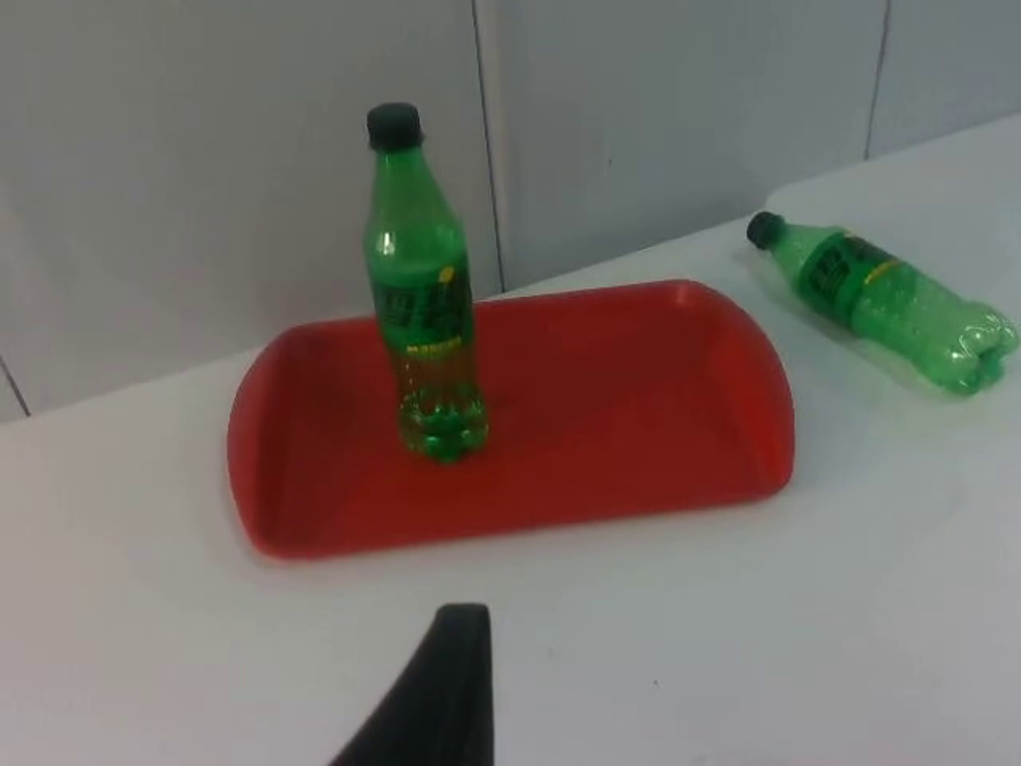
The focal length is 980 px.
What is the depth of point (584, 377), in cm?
73.5
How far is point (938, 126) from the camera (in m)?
1.011
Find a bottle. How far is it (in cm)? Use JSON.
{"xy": [873, 294], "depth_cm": 71.7}
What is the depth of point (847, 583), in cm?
56.9
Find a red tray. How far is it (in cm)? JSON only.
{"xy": [640, 399], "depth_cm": 71.0}
